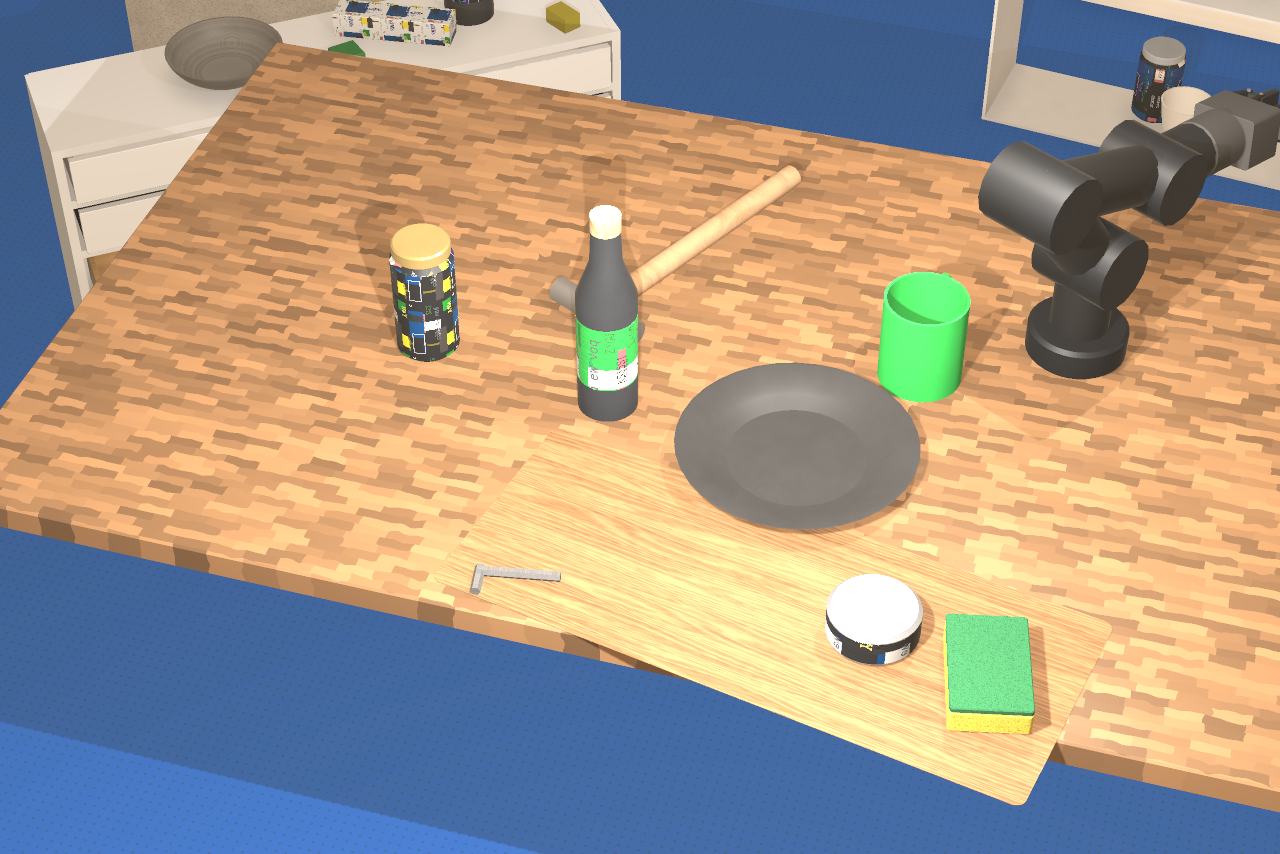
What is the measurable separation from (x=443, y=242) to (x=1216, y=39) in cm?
250.6

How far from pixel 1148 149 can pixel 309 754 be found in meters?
1.431

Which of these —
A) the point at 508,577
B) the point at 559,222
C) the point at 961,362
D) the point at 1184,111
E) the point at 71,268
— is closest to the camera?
the point at 508,577

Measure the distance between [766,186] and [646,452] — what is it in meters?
0.419

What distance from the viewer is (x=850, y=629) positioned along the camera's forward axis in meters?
2.029

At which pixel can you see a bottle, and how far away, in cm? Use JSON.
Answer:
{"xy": [606, 324], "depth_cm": 220.0}

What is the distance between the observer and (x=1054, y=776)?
10.036 ft

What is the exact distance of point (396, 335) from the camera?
2.351 metres

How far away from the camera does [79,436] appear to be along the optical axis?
2.269 m

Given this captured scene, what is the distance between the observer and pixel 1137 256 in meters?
2.261

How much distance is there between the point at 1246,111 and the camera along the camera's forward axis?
2.360 meters

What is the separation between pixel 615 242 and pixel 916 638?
1.507ft

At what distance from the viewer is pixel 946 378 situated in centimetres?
229.1

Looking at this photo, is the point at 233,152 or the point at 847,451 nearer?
the point at 847,451

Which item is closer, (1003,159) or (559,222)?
(1003,159)

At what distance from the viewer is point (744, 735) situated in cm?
311.2

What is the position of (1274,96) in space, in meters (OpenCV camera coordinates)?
(0.665, -0.346, 2.436)

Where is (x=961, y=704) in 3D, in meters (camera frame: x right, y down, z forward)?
(0.273, 0.235, 1.972)

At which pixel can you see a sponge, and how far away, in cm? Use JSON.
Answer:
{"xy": [988, 674], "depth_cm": 199.7}
